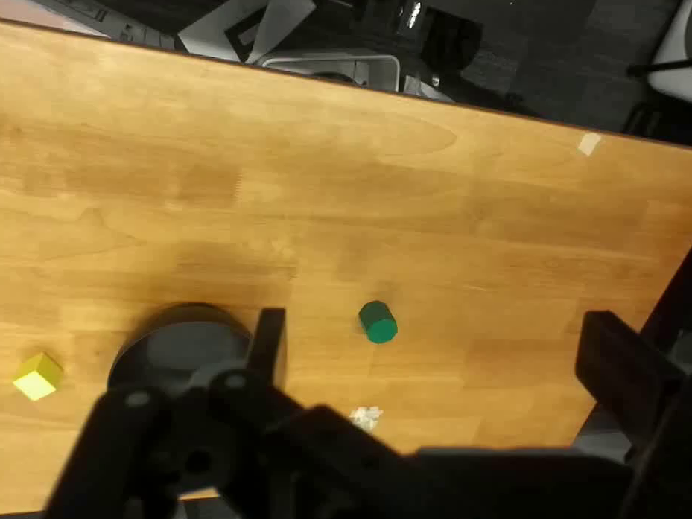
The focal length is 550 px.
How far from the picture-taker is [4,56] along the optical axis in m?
0.442

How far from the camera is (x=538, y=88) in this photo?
1432 millimetres

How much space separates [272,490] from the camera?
9.7 centimetres

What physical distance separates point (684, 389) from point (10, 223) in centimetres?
55.6

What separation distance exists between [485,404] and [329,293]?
344mm

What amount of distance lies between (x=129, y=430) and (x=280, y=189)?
48.2 cm

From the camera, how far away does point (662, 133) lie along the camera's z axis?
59.69 inches

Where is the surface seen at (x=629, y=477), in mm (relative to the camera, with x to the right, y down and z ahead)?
(45, 34, 88)

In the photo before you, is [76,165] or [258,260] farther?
[258,260]

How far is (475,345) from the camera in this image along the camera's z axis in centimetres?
76.3

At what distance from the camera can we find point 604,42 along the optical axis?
4.637ft

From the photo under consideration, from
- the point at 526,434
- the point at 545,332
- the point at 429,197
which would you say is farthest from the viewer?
the point at 526,434

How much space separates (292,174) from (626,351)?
45.5 centimetres

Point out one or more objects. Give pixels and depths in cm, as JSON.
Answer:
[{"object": "green block", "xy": [378, 322], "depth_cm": 65.3}, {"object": "table", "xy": [296, 179], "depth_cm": 56.5}]

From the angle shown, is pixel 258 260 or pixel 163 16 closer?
pixel 258 260

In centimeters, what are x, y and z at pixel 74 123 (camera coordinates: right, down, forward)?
(-24.3, -12.1, 48.1)

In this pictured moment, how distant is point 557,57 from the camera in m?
1.406

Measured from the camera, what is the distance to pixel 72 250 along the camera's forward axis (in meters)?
0.539
